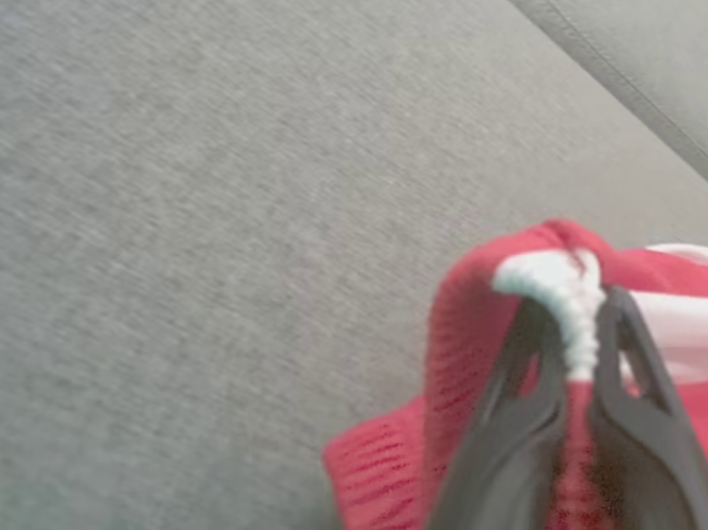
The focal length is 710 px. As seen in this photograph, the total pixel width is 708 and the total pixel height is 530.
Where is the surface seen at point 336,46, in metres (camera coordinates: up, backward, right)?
(0.069, -0.231, -0.005)

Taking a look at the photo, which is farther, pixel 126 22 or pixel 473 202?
pixel 473 202

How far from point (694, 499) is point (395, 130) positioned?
0.18 m

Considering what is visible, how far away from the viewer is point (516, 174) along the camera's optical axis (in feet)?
0.81

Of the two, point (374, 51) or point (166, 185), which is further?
point (374, 51)

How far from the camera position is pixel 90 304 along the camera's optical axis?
15.1 cm

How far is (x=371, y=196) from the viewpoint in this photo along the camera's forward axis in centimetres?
20.2

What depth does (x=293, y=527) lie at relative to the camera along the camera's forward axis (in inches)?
5.81

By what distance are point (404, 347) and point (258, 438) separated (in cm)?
4.4

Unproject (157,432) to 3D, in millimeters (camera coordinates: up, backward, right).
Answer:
(-31, -145, -34)

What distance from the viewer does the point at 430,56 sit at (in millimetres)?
261

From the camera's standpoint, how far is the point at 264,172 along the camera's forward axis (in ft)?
0.61

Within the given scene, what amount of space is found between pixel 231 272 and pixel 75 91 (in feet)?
0.17

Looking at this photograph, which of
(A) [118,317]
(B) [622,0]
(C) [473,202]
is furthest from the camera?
(B) [622,0]

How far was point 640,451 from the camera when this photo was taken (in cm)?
6.9

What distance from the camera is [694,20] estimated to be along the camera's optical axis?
629 mm

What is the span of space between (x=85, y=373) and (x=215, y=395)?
23 mm

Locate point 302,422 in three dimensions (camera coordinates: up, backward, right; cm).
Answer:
(-3.3, -15.9, -1.0)

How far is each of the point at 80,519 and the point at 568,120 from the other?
24.4cm

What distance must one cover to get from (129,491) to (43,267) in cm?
4.4

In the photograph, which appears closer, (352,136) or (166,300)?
(166,300)

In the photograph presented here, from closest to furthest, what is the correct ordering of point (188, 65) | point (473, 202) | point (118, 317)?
point (118, 317) → point (188, 65) → point (473, 202)

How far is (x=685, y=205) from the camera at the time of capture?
1.086 feet
